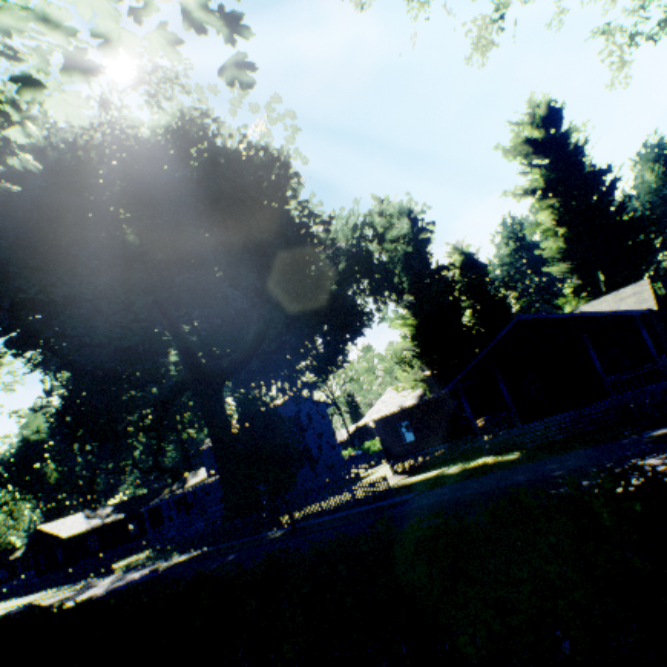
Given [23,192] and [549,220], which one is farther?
[549,220]

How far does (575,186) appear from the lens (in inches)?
1578

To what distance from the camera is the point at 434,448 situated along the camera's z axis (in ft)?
116

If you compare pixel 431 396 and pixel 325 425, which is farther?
pixel 325 425

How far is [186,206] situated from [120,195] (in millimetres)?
3425

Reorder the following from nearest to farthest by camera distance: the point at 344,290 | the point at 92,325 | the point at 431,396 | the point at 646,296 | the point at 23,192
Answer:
1. the point at 23,192
2. the point at 646,296
3. the point at 92,325
4. the point at 431,396
5. the point at 344,290

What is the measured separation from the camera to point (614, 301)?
3089 centimetres

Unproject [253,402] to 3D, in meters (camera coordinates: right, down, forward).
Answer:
(-4.25, 3.70, 26.34)

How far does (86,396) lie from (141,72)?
892 inches

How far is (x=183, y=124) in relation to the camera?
2819 centimetres

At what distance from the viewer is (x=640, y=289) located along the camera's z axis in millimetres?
30248

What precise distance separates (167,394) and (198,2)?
33.3m

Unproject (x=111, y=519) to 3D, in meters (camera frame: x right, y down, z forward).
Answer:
(-26.56, 22.22, 59.40)

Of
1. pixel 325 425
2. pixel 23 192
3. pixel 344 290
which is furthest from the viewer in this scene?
pixel 325 425

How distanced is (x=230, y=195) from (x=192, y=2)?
950 inches

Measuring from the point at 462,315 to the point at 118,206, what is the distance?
24357mm

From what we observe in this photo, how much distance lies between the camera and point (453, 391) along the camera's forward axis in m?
34.4

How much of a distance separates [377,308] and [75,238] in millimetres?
19698

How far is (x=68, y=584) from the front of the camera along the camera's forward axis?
46487 mm

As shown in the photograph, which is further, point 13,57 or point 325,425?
point 325,425

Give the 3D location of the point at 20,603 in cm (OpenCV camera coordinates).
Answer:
(-2848, 2462, 4547)

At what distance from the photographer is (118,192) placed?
2787 cm

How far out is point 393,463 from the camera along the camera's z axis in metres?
37.7
